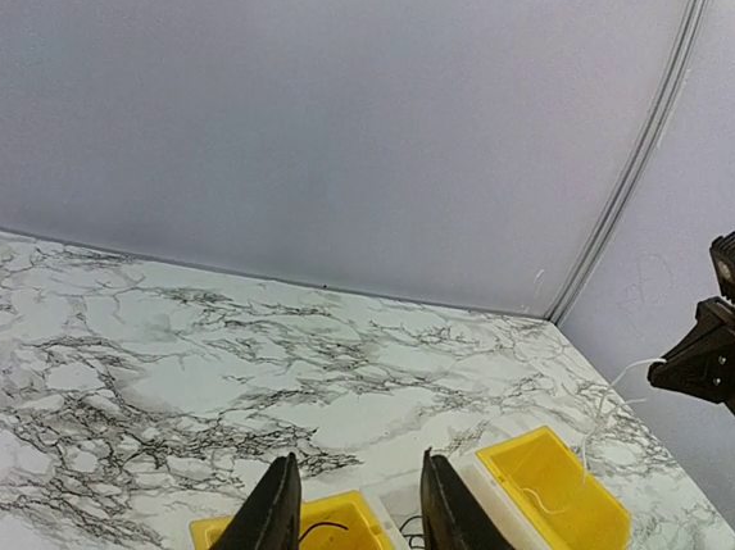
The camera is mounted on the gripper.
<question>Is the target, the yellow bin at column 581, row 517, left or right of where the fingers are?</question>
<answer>right</answer>
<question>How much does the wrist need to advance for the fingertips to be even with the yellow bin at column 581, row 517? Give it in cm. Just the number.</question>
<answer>13.4</answer>
